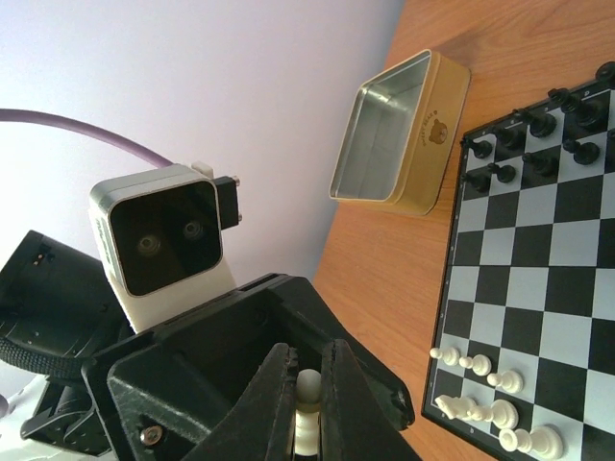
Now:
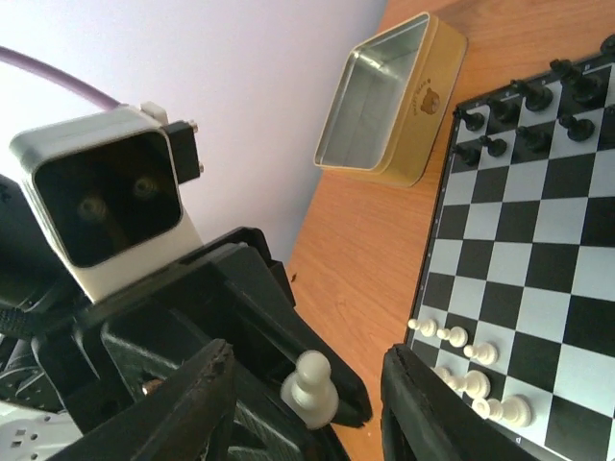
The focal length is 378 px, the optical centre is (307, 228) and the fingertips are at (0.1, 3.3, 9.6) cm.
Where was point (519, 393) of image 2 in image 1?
[548, 422]
